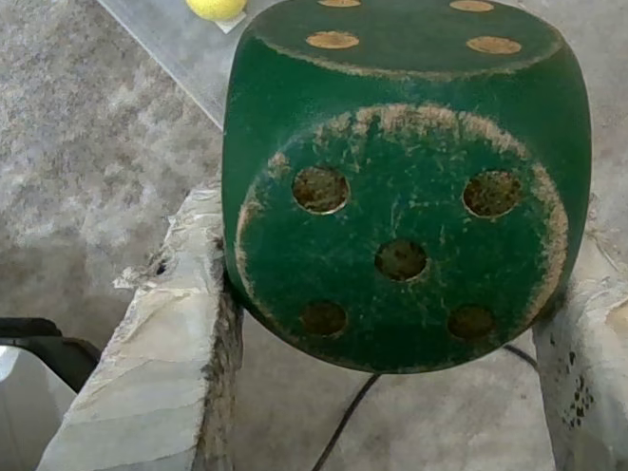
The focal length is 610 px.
Report the depth value at the point at 71,333.
about 65 centimeters
From this vantage point, how far off is the point at 230,1?
about 62 centimeters
the point at 2,382 vs the point at 117,11, which is further away
the point at 117,11
How far off is the point at 523,427 from whoever took this picture?
about 61 centimeters
In the actual world, the point at 71,333 is how far from the point at 117,11?
about 35 centimeters
